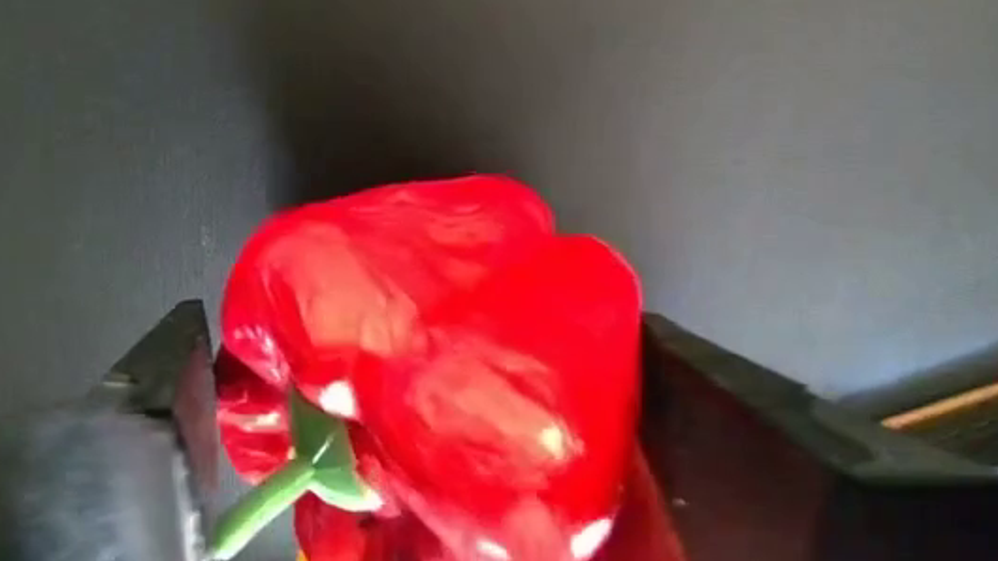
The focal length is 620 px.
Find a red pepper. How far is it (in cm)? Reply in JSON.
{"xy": [439, 317], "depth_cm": 9.1}
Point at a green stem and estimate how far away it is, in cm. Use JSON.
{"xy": [275, 494], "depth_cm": 9.9}
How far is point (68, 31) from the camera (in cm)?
14.0
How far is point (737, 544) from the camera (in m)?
0.078
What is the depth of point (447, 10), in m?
0.139
